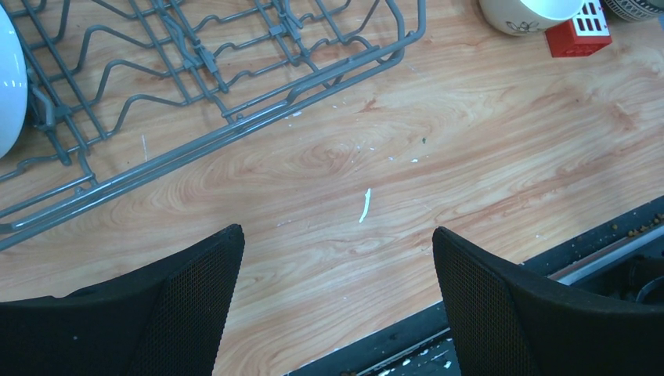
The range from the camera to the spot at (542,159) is 390 millimetres.
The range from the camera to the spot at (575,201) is 392 millimetres.
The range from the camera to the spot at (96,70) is 274 millimetres.
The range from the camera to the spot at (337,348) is 289 millimetres.
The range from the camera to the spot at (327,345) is 287 millimetres.
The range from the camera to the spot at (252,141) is 300 millimetres.
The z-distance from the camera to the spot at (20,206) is 242 millimetres.
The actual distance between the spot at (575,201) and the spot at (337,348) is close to 322 millimetres.
